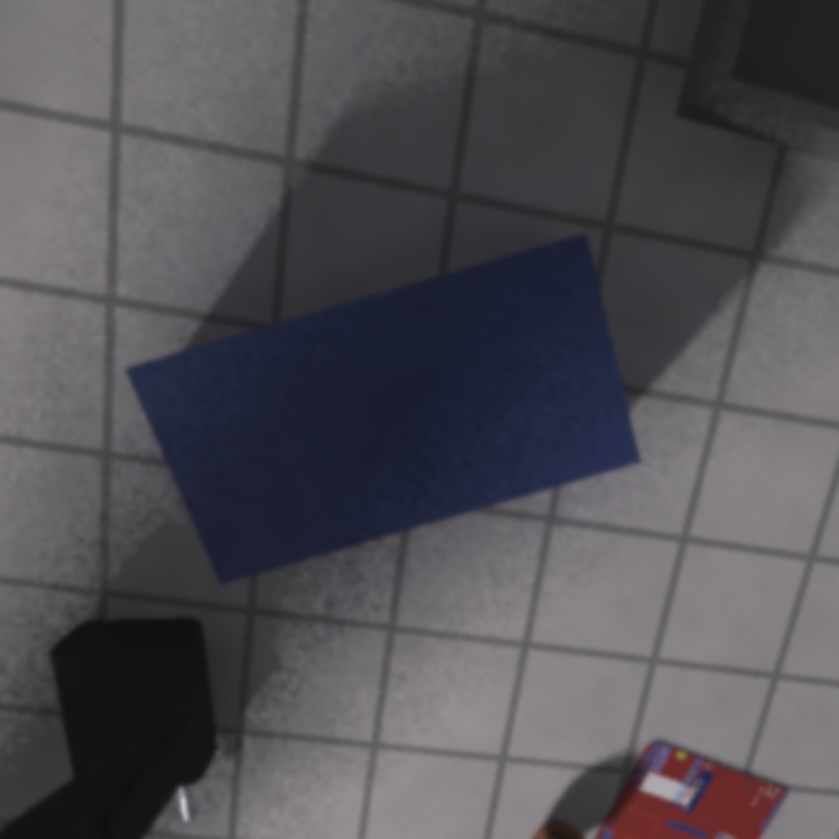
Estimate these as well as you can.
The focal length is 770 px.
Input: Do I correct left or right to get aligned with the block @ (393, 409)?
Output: Looks like left.
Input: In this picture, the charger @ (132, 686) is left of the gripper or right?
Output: Left, no doubt.
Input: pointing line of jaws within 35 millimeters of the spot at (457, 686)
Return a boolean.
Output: false
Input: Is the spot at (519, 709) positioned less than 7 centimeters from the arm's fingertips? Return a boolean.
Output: false
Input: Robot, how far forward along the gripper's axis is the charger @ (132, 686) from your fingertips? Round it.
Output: 8 centimeters forward.
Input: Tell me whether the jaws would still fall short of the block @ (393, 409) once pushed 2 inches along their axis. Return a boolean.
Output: true
